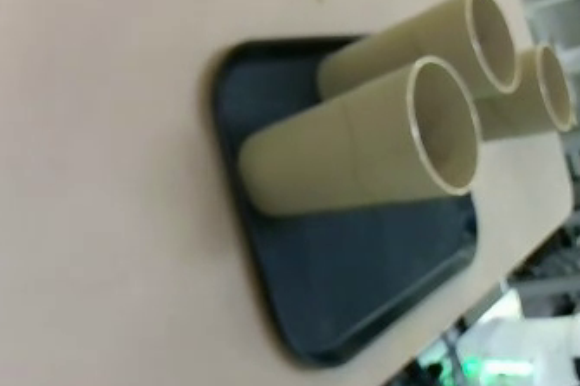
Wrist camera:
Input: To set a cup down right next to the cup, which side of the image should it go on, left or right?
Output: right
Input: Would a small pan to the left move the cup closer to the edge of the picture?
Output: yes
